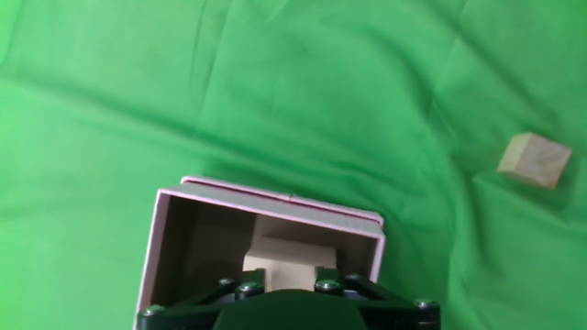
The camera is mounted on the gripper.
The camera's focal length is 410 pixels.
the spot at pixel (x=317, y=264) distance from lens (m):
0.276
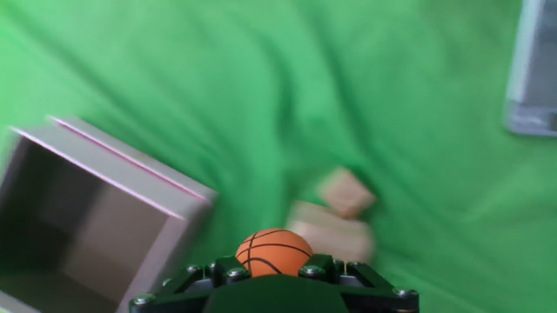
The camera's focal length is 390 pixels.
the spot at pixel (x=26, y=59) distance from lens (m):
0.361
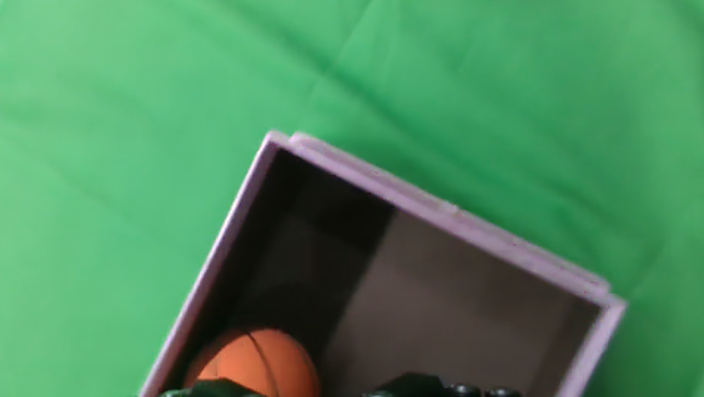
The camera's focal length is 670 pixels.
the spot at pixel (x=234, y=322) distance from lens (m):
0.331
